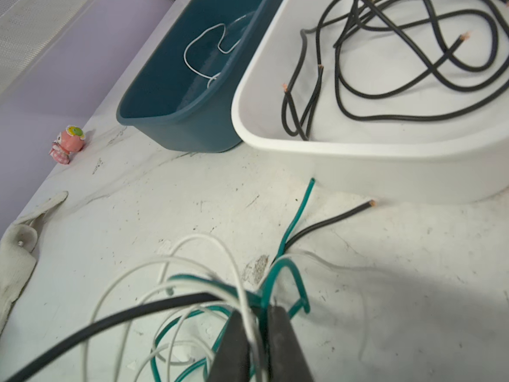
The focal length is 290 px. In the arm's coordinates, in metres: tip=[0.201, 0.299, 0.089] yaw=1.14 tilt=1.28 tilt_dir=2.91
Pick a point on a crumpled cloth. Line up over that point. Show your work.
Crumpled cloth: at (10, 263)
Where the gripper would land: (338, 361)
Offset right in the picture ~ -0.374 m
Offset up in the picture ~ 0.125 m
Picture right, in the arm's axes = (cos(yaw), sin(yaw)) = (cos(1.14), sin(1.14)) = (0.418, 0.909)
Picture up, in the arm's axes = (-sin(yaw), cos(yaw)) = (-0.909, 0.418)
Move = offset right * picture right + offset up * picture up = -0.374 * (0.418, 0.909) + 0.125 * (-0.909, 0.418) = (-0.270, -0.288) m
Goal = tip + move = (0.201, 0.299) + (-0.270, -0.288) = (-0.069, 0.011) m
Distance to move = sqrt((-0.270)**2 + (-0.288)**2) = 0.395 m
Lined up to begin with (within 0.02 m)? 0.395 >= 0.02, so no
